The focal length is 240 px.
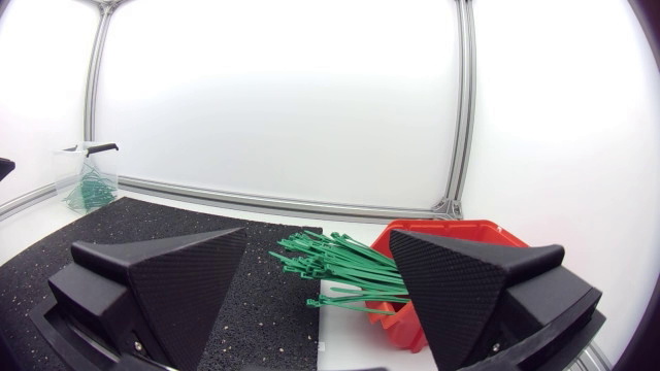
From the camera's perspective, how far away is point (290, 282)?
325 mm

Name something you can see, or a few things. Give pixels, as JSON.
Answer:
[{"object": "green cable ties", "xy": [340, 262]}]

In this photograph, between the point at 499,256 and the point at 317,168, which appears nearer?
the point at 499,256

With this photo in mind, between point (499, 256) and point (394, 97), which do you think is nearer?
point (499, 256)

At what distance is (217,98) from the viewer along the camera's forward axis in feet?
1.941

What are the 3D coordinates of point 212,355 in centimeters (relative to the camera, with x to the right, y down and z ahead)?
(-11.3, 19.2, 17.3)

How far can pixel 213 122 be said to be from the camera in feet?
1.990

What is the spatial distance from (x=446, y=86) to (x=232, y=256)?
26.87 inches

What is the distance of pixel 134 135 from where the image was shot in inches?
24.30

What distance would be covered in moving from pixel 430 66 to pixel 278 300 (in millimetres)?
659

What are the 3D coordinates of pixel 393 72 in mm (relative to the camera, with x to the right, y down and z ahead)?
(197, -272, 568)

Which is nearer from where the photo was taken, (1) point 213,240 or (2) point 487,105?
(1) point 213,240

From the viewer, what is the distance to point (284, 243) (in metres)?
0.276

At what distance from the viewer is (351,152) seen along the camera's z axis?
617mm

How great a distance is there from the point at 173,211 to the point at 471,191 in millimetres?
779

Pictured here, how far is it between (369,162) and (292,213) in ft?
0.812

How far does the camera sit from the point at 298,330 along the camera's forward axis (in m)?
0.233

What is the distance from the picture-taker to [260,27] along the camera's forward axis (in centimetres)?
54.6
